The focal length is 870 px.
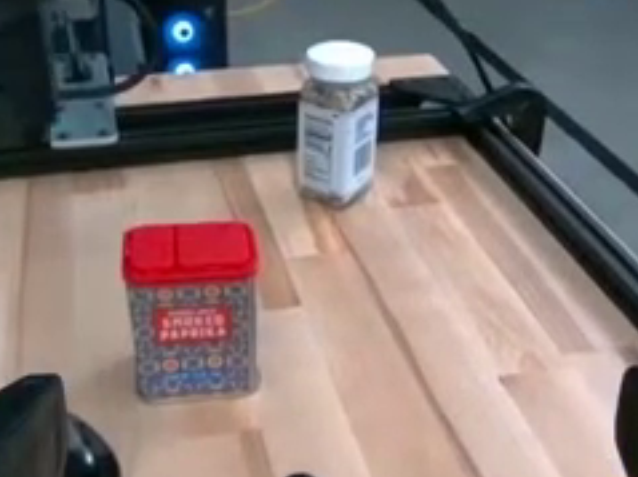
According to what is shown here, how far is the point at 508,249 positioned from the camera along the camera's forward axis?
58.0 cm

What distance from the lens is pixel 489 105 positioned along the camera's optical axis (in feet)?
2.324

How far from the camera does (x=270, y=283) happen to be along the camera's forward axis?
540 millimetres

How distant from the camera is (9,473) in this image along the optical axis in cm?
8.7

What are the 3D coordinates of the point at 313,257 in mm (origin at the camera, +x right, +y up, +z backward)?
(-4, -12, -565)

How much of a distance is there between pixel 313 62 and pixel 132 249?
8.62 inches

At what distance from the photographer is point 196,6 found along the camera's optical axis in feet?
7.710

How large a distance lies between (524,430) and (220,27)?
2128 mm

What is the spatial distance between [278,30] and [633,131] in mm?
1398

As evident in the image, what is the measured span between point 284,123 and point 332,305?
228mm

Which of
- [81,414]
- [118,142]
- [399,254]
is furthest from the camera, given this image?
[118,142]

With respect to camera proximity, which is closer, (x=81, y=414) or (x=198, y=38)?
(x=81, y=414)

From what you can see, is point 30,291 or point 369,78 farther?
point 369,78

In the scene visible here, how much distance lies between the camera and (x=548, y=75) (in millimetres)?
3211

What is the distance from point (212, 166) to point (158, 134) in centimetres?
5.2

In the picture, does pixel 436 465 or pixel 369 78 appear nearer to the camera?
pixel 436 465

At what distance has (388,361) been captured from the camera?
47.9cm

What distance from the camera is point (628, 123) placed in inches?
113.32

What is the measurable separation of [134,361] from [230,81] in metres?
0.398

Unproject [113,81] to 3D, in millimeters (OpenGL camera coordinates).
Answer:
(-183, 139, -773)

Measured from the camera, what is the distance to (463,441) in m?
0.428

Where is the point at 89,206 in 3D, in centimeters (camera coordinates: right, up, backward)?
(-16.4, 2.3, -61.7)

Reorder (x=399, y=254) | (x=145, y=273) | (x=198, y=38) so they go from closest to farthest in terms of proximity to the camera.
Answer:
(x=145, y=273), (x=399, y=254), (x=198, y=38)
